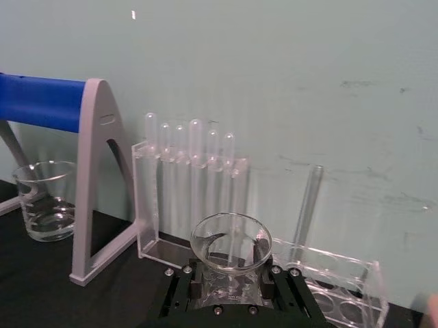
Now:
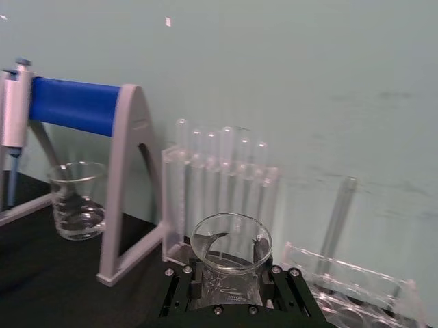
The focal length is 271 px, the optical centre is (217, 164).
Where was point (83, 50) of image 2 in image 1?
[47, 46]
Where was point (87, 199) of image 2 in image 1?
[60, 199]
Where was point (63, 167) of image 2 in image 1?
[32, 167]
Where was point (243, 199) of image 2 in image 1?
[217, 192]
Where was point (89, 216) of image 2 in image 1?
[61, 216]
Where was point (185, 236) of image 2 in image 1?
[160, 232]
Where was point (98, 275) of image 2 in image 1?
[70, 275]
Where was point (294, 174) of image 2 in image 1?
[264, 165]
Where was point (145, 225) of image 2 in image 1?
[119, 223]
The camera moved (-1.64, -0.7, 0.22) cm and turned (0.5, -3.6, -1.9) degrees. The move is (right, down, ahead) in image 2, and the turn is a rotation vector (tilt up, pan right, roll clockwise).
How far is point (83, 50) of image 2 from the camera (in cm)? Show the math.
In image 1: (47, 46)
Lens distortion: small
Without the rotation = (47, 46) rotated by (-0.5, 3.6, 1.9) degrees = (74, 48)
Parallax in x = 74 − 83 = -9 px, too small to triangulate
Estimated depth ≈ 48.1 cm
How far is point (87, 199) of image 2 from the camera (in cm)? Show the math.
In image 1: (60, 199)
Lens distortion: small
Without the rotation = (60, 199) rotated by (-0.5, 3.6, 1.9) degrees = (81, 195)
Parallax in x = 81 − 87 = -6 px, too small to triangulate
Estimated depth ≈ 45.1 cm
